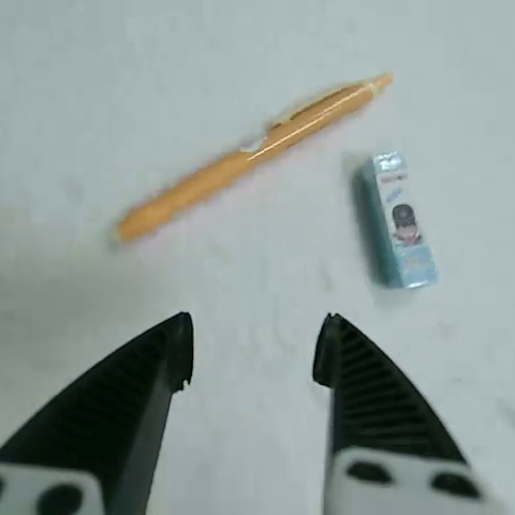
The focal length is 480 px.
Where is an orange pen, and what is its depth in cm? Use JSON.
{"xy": [217, 176], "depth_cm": 22.4}
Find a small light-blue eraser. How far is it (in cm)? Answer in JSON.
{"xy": [408, 263], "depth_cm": 21.5}
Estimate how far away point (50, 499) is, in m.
0.07
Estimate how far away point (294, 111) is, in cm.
23.0
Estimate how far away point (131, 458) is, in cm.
8.6
